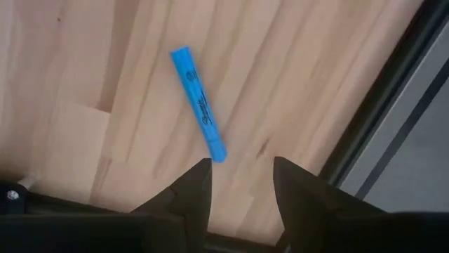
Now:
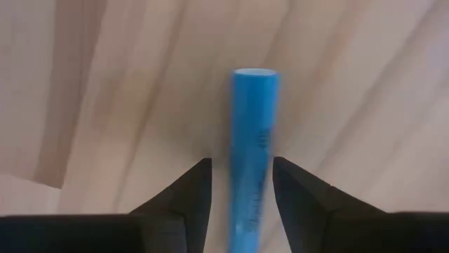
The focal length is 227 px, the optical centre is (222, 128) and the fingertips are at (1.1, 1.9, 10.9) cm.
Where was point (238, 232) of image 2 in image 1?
[204, 128]
